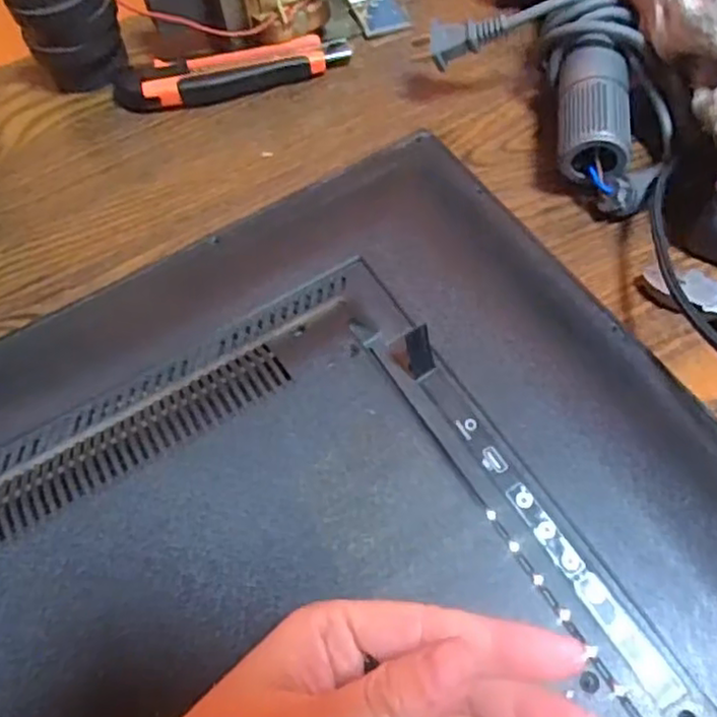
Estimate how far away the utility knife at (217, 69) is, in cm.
46.1
